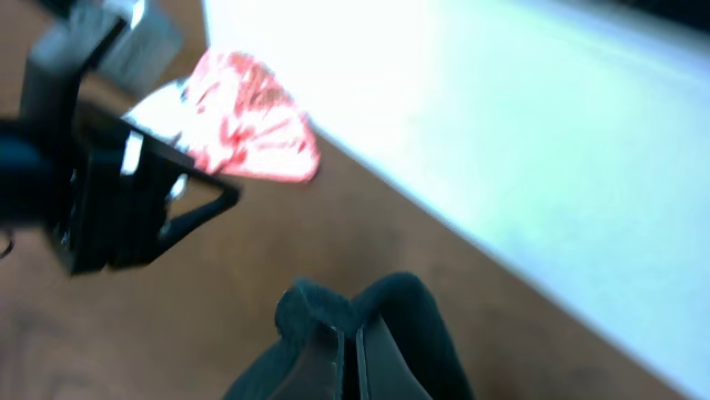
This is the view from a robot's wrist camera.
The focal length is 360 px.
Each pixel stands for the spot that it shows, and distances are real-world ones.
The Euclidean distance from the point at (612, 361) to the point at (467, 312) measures 0.217 m.
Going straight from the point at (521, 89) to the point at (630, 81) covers 0.114 m.
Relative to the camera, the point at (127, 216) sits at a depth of 0.178 m.
